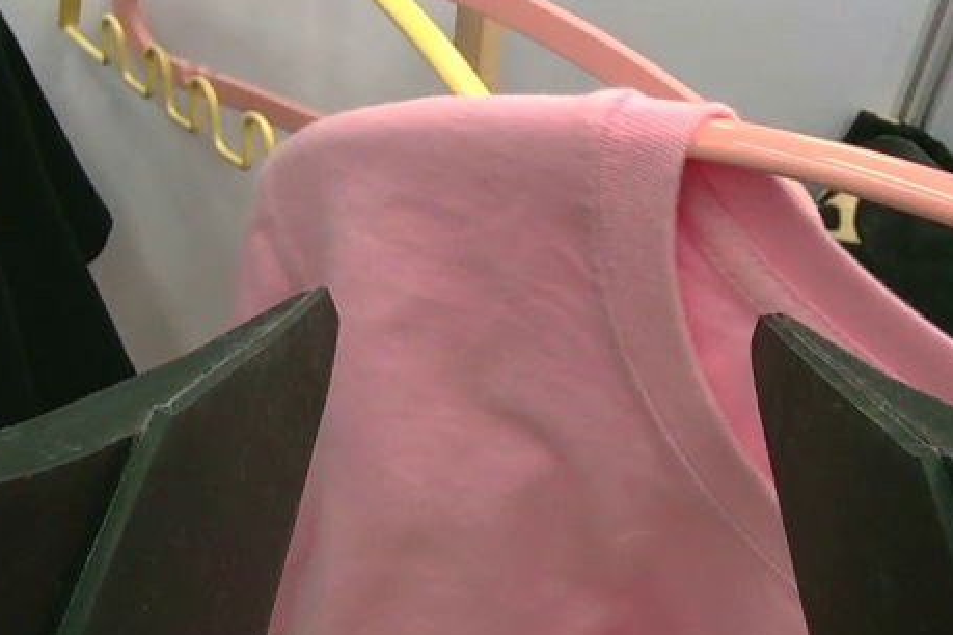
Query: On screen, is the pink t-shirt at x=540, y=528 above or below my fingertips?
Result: The pink t-shirt at x=540, y=528 appears below the fingertips in the 2D image.
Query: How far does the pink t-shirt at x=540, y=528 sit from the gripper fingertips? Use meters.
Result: About 0.104 meters from the pink t-shirt at x=540, y=528.
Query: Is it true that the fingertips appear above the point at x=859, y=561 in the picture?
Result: Yes.
